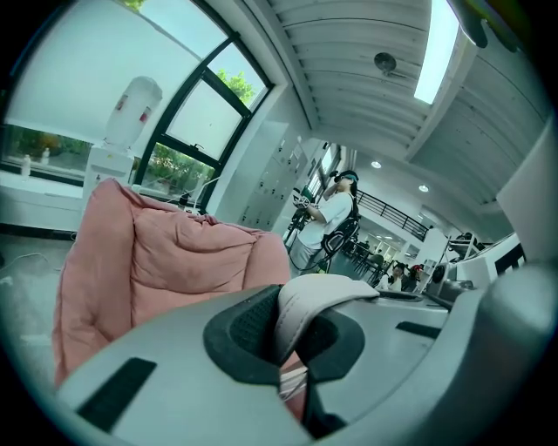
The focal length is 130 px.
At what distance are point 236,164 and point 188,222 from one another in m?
1.50

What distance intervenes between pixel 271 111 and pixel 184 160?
1.32 m

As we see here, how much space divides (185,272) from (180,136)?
1.56 m

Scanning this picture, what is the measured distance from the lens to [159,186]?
1.21 meters

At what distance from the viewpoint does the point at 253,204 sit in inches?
61.30

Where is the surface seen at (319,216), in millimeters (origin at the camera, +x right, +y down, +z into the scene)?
(338, -31, 1043)

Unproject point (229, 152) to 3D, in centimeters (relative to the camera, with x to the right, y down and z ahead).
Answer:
(-66.8, -93.9, 166.6)

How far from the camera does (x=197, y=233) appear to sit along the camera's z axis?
13.26 inches

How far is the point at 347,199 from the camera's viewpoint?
101.4 cm

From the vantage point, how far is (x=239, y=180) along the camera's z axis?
1542 millimetres

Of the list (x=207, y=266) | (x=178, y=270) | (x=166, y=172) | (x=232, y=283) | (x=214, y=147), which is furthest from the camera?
(x=214, y=147)

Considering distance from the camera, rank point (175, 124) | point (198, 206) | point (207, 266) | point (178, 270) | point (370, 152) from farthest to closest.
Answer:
point (370, 152), point (198, 206), point (175, 124), point (207, 266), point (178, 270)

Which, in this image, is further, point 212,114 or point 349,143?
point 349,143

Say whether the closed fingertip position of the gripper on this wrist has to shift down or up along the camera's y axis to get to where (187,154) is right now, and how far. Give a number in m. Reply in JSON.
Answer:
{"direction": "up", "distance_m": 0.819}

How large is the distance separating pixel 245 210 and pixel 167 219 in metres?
1.22

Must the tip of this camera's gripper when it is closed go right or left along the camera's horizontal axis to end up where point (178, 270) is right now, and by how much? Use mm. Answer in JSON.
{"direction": "left", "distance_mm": 272}

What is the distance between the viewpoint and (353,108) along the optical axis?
63.18 inches

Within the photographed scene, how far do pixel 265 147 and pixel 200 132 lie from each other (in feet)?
2.65

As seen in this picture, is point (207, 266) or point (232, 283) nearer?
point (207, 266)

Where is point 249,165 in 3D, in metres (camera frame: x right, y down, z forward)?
(-0.335, -0.663, 1.500)

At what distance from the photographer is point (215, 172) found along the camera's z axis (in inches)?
67.33

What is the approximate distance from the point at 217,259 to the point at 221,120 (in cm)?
177.4

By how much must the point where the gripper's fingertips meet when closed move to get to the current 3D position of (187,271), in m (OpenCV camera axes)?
(-0.252, 0.086, 0.197)

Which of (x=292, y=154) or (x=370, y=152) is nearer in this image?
(x=292, y=154)

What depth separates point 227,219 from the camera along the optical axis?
1.56 m

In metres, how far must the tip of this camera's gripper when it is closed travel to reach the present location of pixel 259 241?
0.40

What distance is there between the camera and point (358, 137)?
2.09 meters
